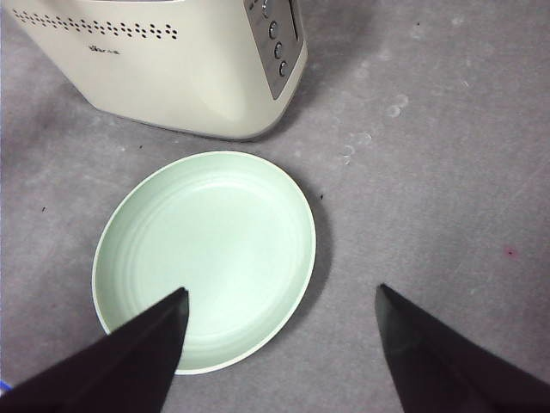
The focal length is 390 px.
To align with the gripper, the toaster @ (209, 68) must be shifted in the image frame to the right.
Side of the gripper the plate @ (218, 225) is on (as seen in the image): left
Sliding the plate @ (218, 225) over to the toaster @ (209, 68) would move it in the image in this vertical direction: up.
